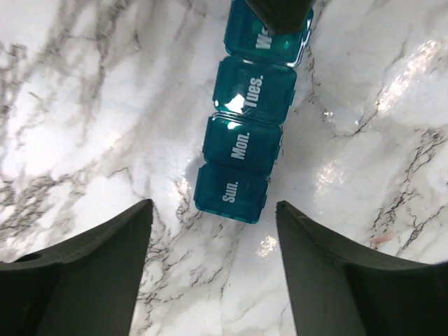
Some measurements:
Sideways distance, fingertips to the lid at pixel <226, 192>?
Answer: 0.7 cm right, roughly.
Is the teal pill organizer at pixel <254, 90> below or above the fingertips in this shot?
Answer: The teal pill organizer at pixel <254, 90> appears above the fingertips in the shot.
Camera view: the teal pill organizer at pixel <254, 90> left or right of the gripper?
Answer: Looks like right.
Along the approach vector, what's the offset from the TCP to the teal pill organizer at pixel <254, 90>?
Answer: Roughly 3.9 cm ahead of the tips.
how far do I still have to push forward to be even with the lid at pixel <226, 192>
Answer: I'd say 0.9 cm.
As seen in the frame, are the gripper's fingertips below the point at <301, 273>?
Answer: No.
